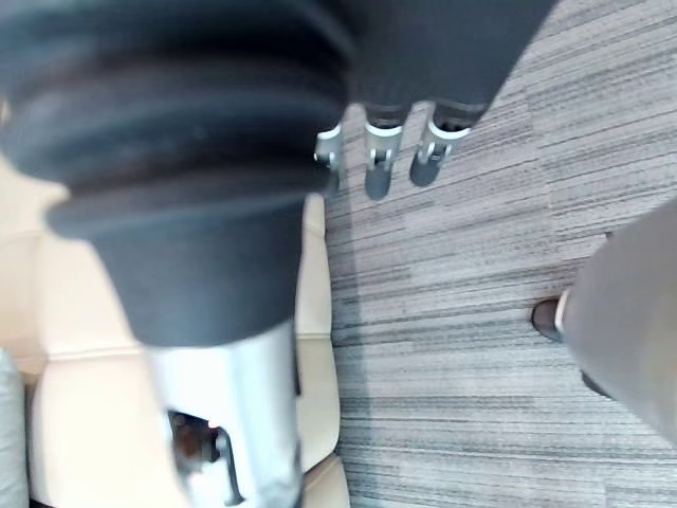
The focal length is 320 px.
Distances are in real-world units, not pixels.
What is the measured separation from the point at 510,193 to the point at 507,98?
0.160 m

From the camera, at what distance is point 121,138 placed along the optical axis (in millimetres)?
51

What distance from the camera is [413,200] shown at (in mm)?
577

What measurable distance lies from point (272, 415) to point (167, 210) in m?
0.055

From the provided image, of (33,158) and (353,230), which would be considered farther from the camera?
(353,230)

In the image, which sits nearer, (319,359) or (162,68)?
(162,68)

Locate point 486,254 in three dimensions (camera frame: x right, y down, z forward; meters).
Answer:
(0.248, -0.019, 0.507)

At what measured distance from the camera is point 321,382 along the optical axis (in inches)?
22.04

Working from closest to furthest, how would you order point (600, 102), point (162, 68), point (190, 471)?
point (162, 68) < point (190, 471) < point (600, 102)

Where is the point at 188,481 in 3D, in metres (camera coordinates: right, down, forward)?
(-0.037, 0.056, 0.083)

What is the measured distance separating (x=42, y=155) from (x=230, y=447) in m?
0.072

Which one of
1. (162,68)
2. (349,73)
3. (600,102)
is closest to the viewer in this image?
(162,68)

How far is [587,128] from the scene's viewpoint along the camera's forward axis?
0.456 m

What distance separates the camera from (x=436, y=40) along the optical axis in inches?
2.45

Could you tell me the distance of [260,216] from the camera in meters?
0.065

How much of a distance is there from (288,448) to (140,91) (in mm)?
85

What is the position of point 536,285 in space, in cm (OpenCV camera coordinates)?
(30.5, 2.8, 47.0)

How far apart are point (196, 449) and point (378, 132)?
0.427 ft

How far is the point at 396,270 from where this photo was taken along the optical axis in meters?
0.576

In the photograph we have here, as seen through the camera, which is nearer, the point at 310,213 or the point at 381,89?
the point at 381,89

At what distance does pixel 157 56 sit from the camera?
4.4 cm

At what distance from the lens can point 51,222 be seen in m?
0.063

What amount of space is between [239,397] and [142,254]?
0.124ft
